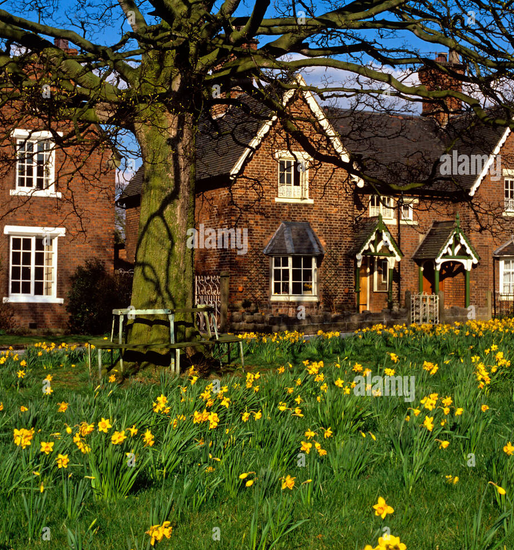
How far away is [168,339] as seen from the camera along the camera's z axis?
403 inches

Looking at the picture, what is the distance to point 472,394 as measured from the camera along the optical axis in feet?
23.7

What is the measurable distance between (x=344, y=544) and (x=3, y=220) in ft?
73.5

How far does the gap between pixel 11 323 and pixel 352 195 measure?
1358 cm

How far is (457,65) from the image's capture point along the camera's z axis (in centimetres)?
1145

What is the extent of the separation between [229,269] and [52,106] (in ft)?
57.8

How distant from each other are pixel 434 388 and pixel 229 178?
18.1m

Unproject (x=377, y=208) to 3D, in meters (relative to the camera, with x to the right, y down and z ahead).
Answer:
(4.85, -2.67, 30.03)

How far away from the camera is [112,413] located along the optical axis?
252 inches

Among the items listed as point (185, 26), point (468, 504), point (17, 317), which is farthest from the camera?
point (17, 317)

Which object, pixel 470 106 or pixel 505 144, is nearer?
pixel 470 106

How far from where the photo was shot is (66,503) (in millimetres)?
4275

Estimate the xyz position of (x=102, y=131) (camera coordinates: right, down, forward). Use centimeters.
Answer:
(-185, -171, 873)

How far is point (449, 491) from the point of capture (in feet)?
16.4

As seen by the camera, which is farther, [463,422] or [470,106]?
[470,106]

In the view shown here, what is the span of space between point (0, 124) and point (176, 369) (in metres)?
3.92

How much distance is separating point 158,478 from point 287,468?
37.2 inches

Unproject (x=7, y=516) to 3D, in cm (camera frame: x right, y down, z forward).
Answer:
(-145, 140, 422)

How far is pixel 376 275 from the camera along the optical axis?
30090 mm

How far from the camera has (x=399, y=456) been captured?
214 inches

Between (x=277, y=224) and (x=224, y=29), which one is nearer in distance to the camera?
(x=224, y=29)

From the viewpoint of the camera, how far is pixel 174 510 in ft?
14.4

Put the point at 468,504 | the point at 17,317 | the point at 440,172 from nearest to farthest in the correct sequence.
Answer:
the point at 468,504 < the point at 17,317 < the point at 440,172
